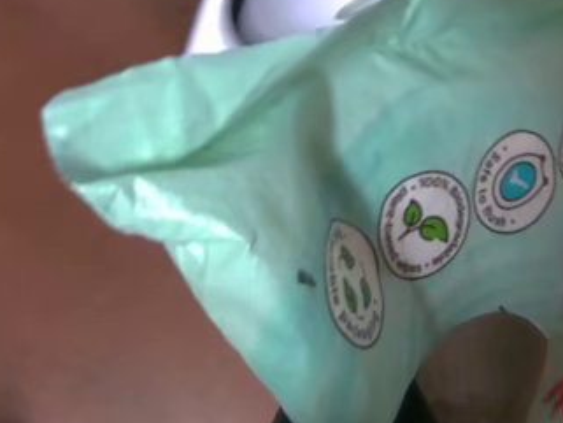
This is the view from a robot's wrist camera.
Which one is closer to the lens, pixel x=446, y=299 or pixel x=158, y=264, in this image?
Options: pixel x=446, y=299 | pixel x=158, y=264
=> pixel x=446, y=299
In three-dimensional space, how far apart are pixel x=58, y=78 and pixel x=416, y=57?
Options: 0.206 m | 0.503 m | 0.322 m
=> 0.206 m
Give me the depth of pixel x=92, y=46.
Options: 0.246 m | 0.596 m | 0.383 m | 0.928 m
=> 0.246 m
Which has the larger depth value, pixel x=34, y=241 or pixel x=416, y=57?
Options: pixel x=34, y=241 | pixel x=416, y=57
=> pixel x=34, y=241
What is the depth value of pixel x=58, y=78?
Options: 0.246 m | 0.144 m
=> 0.246 m
camera to pixel x=207, y=211 distance pls
Options: 0.213 m | 0.064 m | 0.388 m | 0.117 m
=> 0.064 m
So how far is pixel x=92, y=46 from pixel x=446, y=299?
Options: 0.573 m | 0.211 m | 0.348 m | 0.946 m
=> 0.211 m
